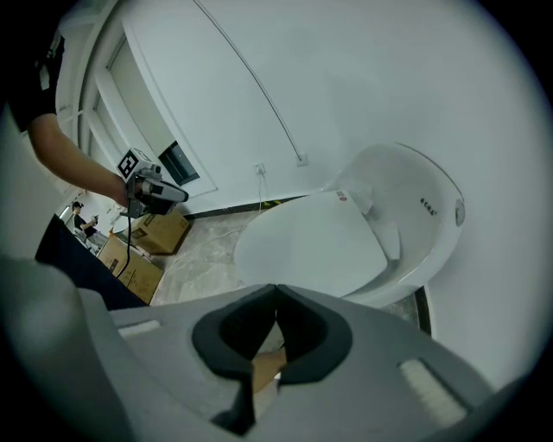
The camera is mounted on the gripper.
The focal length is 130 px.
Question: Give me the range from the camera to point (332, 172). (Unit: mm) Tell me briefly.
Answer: The depth of point (332, 172) is 934 millimetres.

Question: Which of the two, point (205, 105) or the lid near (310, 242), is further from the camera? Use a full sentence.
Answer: Comparing how far point (205, 105) and the lid near (310, 242) are from the camera, the farther is point (205, 105).

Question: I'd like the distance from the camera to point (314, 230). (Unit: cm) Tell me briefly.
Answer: The z-distance from the camera to point (314, 230) is 37.8 centimetres.

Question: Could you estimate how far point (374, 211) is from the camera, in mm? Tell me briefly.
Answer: Looking through the camera, point (374, 211) is about 333 millimetres away.

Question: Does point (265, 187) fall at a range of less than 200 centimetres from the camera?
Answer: Yes.

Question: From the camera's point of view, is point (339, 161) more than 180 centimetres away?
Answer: No.

